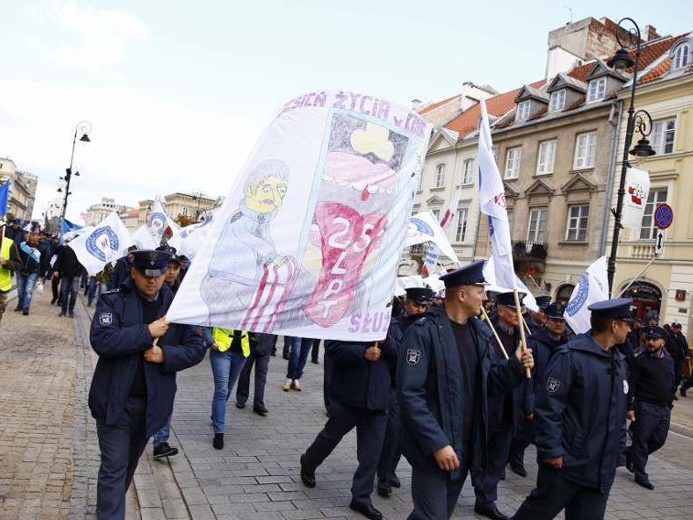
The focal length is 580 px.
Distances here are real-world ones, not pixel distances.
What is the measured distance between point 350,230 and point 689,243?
22.7 meters

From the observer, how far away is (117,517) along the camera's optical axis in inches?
145

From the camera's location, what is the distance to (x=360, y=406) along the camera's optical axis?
5.07 meters

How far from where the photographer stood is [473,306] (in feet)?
12.6

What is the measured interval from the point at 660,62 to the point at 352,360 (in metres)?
28.3

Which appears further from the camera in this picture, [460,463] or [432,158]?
[432,158]

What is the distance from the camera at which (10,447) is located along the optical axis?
211 inches

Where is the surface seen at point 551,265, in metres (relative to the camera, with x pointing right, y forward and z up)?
(10.26, 29.20, -0.25)

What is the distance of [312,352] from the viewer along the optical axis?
13301 millimetres

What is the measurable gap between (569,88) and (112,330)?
103 feet

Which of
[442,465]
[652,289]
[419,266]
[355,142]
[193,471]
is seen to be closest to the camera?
[442,465]

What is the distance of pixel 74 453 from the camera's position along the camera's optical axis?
5451mm

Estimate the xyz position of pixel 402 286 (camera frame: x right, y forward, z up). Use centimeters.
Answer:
(112, 1169, -52)

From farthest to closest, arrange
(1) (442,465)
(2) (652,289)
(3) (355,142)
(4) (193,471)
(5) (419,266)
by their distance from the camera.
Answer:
1. (5) (419,266)
2. (2) (652,289)
3. (4) (193,471)
4. (3) (355,142)
5. (1) (442,465)

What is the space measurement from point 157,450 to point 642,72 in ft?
97.2

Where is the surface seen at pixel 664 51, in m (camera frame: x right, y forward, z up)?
(15.80, 29.06, 10.36)

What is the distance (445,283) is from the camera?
3.96 m

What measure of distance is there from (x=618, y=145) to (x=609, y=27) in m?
16.4

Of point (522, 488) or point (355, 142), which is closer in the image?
point (355, 142)

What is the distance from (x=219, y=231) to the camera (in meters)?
3.63

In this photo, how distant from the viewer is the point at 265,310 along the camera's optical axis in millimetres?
3788

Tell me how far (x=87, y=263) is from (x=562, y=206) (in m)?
24.2

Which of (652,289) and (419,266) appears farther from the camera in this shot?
(419,266)
